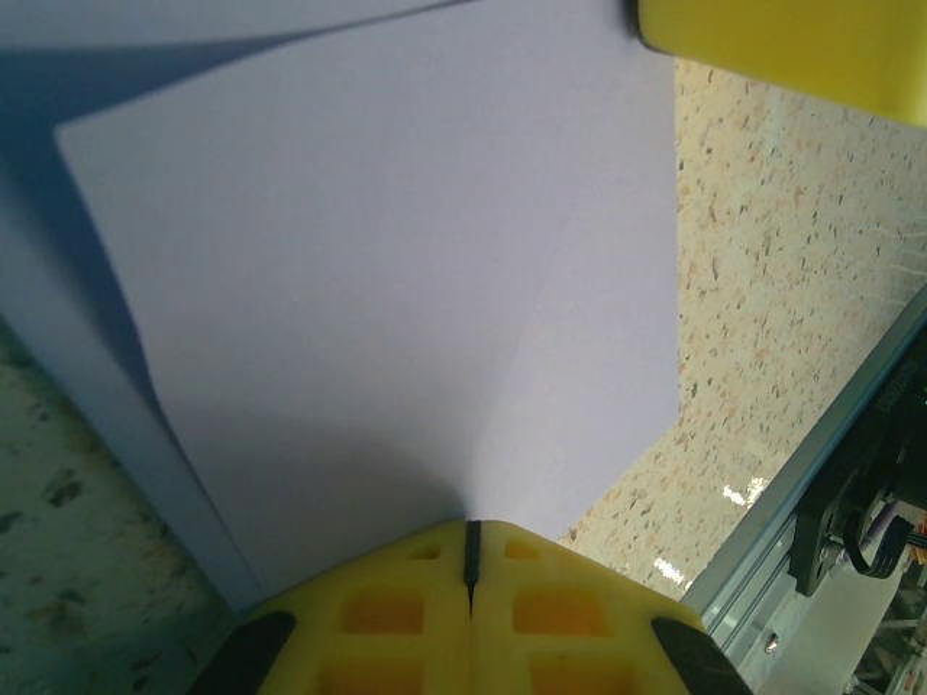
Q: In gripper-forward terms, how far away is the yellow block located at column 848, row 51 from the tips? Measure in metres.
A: approx. 0.007 m
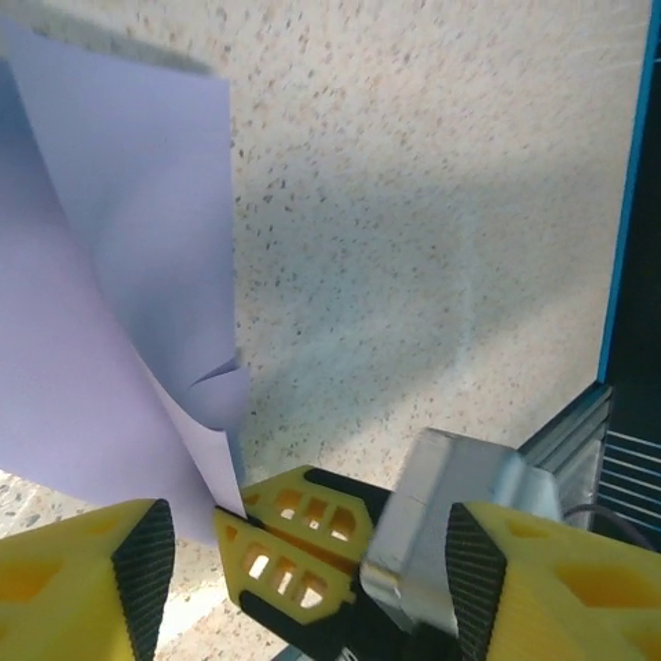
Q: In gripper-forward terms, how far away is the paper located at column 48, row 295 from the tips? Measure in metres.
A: approx. 0.078 m
